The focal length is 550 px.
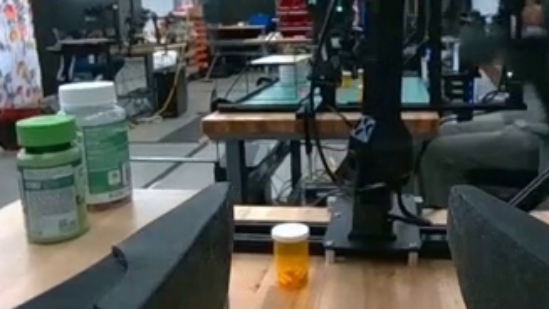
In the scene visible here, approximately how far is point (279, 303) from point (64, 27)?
5312 mm

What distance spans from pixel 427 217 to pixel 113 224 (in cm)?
47.5

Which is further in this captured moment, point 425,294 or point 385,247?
point 385,247

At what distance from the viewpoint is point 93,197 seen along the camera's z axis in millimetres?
519

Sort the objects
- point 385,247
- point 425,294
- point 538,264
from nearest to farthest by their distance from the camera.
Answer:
point 538,264 < point 425,294 < point 385,247

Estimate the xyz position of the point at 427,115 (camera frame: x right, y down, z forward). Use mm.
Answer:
(468, -121, 1638)

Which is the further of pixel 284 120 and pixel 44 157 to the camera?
pixel 284 120

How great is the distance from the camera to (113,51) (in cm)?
533.1

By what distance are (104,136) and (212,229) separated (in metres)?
0.451

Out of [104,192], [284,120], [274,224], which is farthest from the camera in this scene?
[284,120]

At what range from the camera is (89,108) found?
1.665 ft

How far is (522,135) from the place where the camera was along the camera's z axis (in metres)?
1.552

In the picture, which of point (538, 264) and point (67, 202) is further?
point (67, 202)

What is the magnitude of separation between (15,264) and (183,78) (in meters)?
4.963

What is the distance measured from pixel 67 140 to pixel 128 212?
0.100 m

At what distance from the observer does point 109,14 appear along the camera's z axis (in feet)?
17.335

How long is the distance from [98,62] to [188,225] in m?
5.590

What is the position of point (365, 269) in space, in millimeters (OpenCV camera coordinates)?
(118, 148, 711)

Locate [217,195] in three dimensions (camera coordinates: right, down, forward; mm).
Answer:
(-10, 7, 98)

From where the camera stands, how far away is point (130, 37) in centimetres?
534.9

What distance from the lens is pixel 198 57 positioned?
5.367 m

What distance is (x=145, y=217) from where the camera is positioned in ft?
1.653

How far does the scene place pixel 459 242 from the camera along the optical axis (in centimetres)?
9.9
